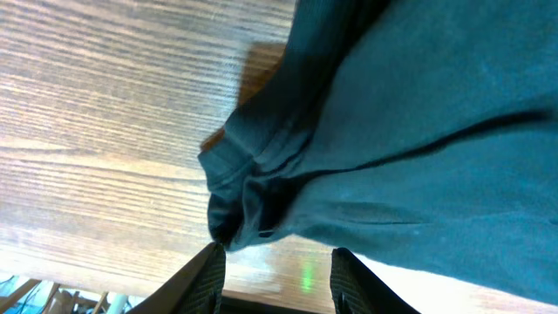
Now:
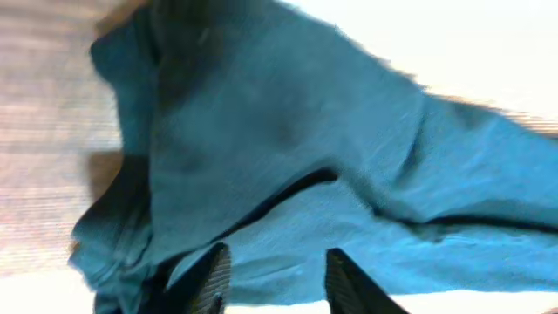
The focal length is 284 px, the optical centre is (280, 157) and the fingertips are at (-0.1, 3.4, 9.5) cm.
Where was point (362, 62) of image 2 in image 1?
out of view
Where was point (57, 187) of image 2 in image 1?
[208, 76]
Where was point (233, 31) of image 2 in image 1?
out of view
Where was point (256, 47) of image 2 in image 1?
out of view
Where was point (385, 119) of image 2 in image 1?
out of view
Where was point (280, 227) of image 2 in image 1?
[438, 172]
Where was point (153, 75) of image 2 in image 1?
out of view
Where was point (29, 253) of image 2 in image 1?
[166, 140]
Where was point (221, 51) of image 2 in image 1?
out of view
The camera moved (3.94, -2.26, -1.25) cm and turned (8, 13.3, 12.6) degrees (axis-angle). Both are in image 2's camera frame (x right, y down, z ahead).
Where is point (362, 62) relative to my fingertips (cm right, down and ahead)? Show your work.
Same point in image 1: out of view, so can't triangulate
Depth ≈ 12.0 cm
Right of the camera = (x - centre x) * depth / focal length = (362 - 280) * 12.0 / 284 = 3.5 cm
Down from the camera = (y - centre y) * depth / focal length = (62 - 157) * 12.0 / 284 = -4.0 cm
From the fingertips = (right, down, depth) - fingertips = (3.5, -4.0, 12.0) - (-0.1, 3.4, 9.5) = (3.6, -7.4, 2.5) cm
If I closed now, would that point be between the fingertips? no
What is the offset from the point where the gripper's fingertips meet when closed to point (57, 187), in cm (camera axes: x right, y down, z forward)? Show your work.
Same point in image 1: (208, 76)
Lens distortion: small
Corrected for the turn = (208, 76) rotated by (-8, -13.3, -12.6) degrees = (122, 138)
Shift in x = 122 - 57 = 65 px
Pixels from centre = 122 - 280 = -158 px
Depth = (focal length * move right - pixels from centre * move ahead) / shift = (284 * 3.94 - (-158) * (-1.25)) / 65 = (1118.96 - 197.5) / 65 = 921.46 / 65 = 14.2 cm
Right of the camera ≈ -11.3 cm
Down from the camera ≈ 1.5 cm
From the fingertips = (right, down, depth) - fingertips = (-11.3, 1.5, 14.2) - (-0.1, 3.4, 9.5) = (-11.2, -1.9, 4.7) cm
If I closed now, would that point be between the fingertips? no
